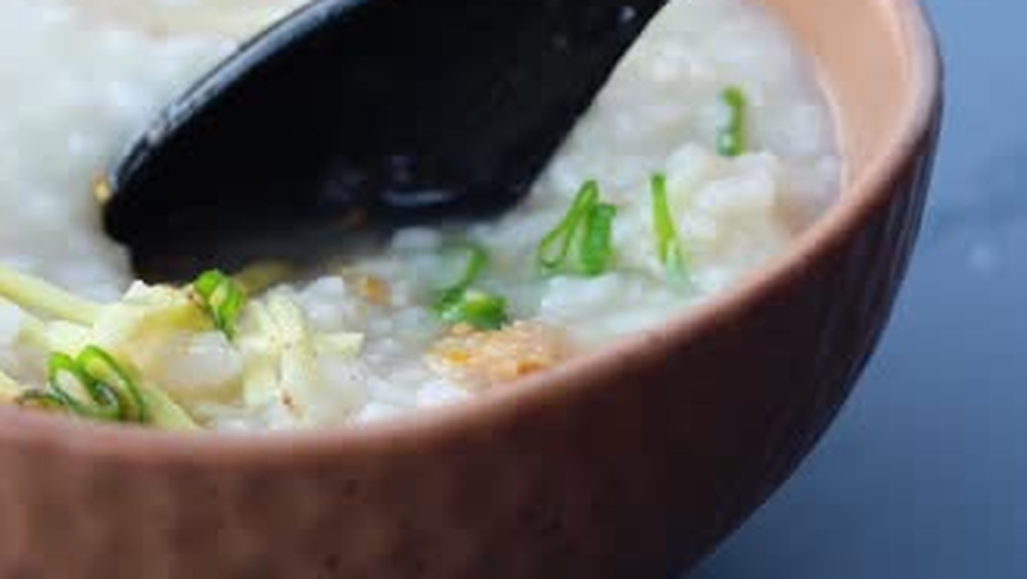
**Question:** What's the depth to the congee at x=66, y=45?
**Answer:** 39.1 cm

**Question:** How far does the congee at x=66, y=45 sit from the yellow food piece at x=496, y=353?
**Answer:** 8.1 cm

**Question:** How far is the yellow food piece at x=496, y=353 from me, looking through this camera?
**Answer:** 33.1 cm

